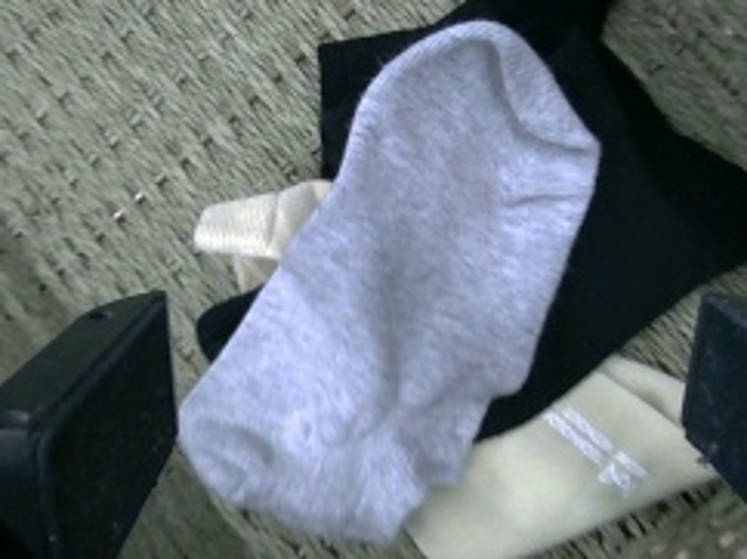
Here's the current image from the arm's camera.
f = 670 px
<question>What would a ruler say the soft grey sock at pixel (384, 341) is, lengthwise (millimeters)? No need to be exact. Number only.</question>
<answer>127</answer>
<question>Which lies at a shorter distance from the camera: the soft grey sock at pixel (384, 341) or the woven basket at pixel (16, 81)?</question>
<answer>soft grey sock</answer>
